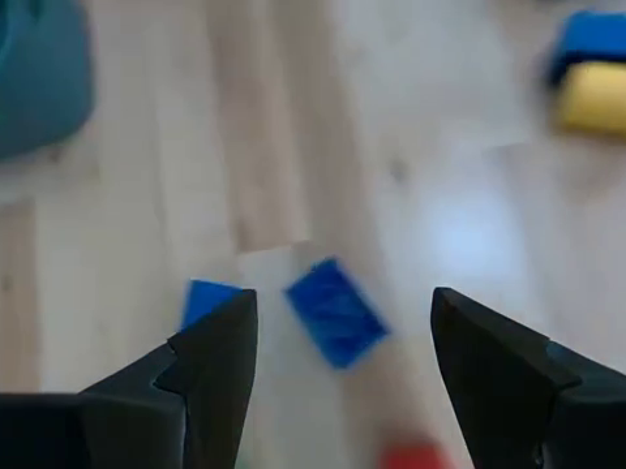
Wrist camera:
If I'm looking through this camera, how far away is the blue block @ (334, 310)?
Its depth is about 21.0 cm.

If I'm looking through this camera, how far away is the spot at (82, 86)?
Its depth is about 27.5 cm.

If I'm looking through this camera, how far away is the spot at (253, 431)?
Its depth is about 22.5 cm.

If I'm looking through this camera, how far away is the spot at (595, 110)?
Its depth is about 20.8 cm.

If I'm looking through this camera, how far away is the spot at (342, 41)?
Its depth is about 26.5 cm.

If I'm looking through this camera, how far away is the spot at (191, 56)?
Its depth is about 28.4 cm.

